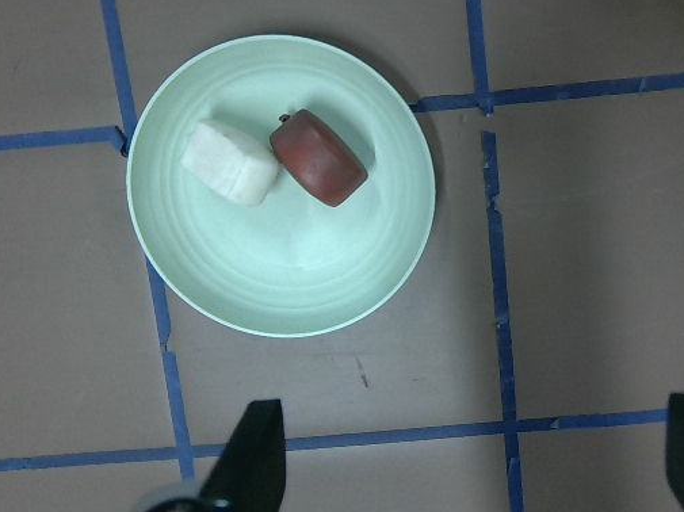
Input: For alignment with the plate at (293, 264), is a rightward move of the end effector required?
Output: no
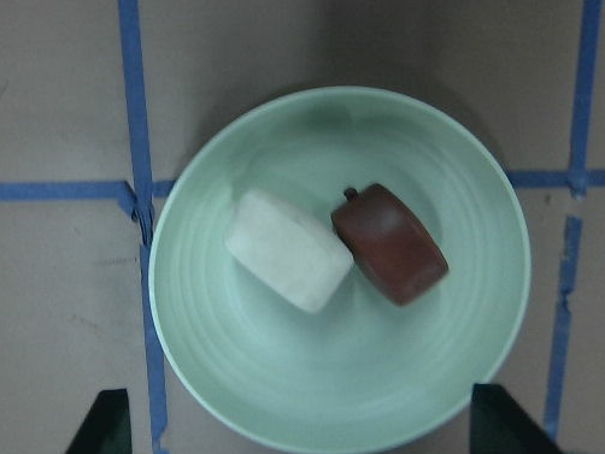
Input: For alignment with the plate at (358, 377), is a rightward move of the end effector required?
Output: yes
